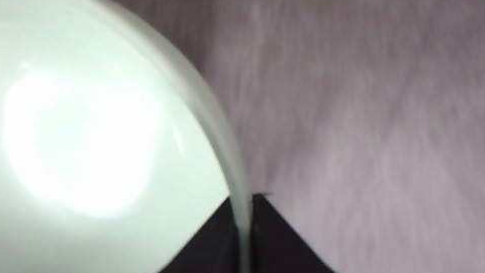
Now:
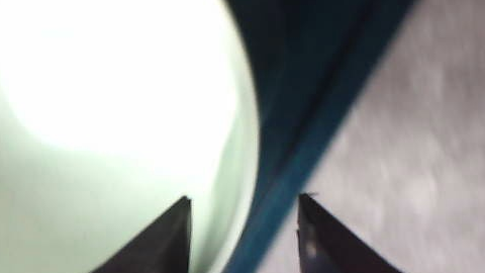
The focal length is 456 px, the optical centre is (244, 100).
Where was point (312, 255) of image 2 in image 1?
on the gripper
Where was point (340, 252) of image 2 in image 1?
on the gripper
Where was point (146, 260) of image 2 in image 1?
on the gripper
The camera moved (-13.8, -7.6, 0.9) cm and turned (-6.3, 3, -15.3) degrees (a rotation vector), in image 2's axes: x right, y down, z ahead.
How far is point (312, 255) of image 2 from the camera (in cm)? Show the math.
Same point in image 1: it moves with the camera, so can't triangulate
Depth by eye ≈ 10.5 cm
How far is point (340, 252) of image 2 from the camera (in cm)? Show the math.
Same point in image 1: it moves with the camera, so can't triangulate
Depth by eye ≈ 9.2 cm
